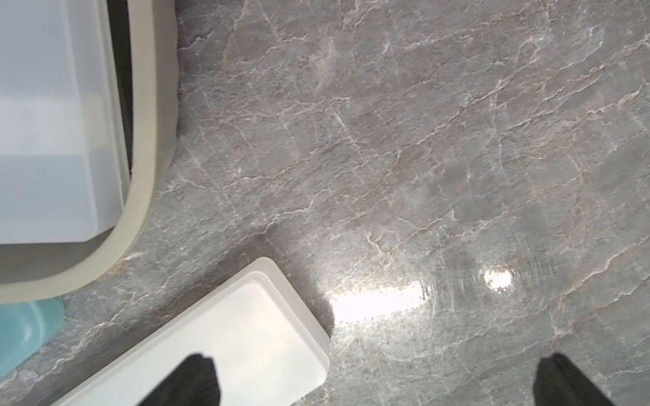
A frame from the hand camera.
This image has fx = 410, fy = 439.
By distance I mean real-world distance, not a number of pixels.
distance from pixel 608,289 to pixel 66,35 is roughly 11.5 inches
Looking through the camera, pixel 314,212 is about 9.1 inches away.
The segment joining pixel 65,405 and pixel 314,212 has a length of 6.5 inches.
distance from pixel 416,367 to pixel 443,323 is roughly 1.2 inches
